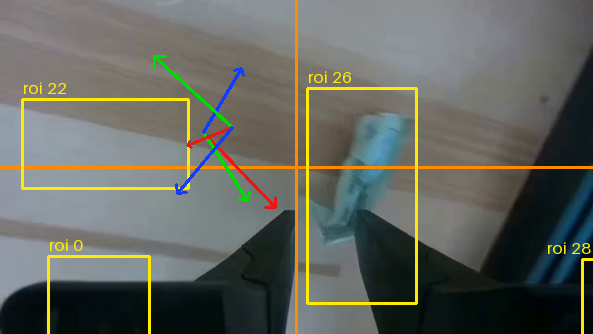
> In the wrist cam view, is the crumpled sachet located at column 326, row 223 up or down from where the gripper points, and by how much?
down by 0.2 inches
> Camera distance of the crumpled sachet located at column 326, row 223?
4.6 inches
